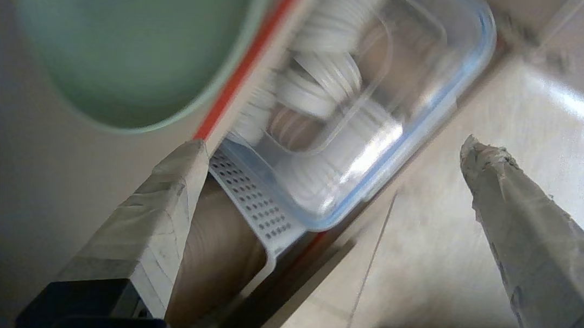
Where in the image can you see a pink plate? This image doesn't seem to have a pink plate in it.
Calculate the distance from the dish near [140, 49] to the spot at [300, 236]. I need it in inches. Roughly is fine. About 16 in.
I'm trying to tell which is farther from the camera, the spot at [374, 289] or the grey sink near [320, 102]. I can't find the grey sink in this picture.
